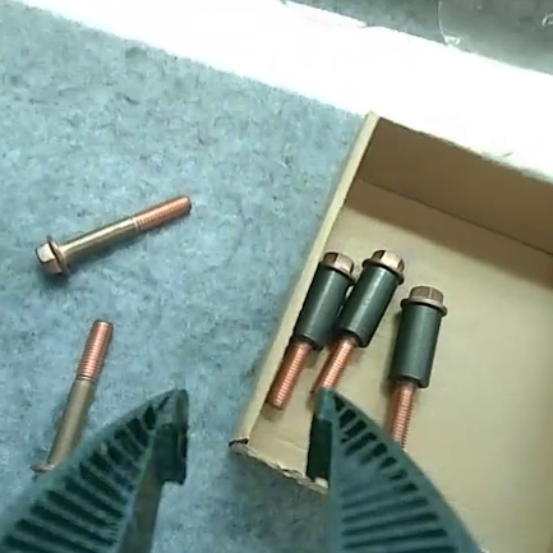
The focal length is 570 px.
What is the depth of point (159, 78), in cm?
30.9
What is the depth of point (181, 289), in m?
0.272
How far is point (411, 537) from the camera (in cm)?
8.6
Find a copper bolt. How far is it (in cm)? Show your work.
Position in the image: (55, 254)
Edges: (38, 261), (178, 218)
Span in pixels = √((178 − 38)² + (261 − 218)²) = 146 px
Actual span ≈ 7.0 cm
Distance = focal length × actual span / span in pixels = 570 × 7.0 / 146 = 27.3 cm
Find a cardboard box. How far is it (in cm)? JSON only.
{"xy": [517, 420], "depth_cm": 26.6}
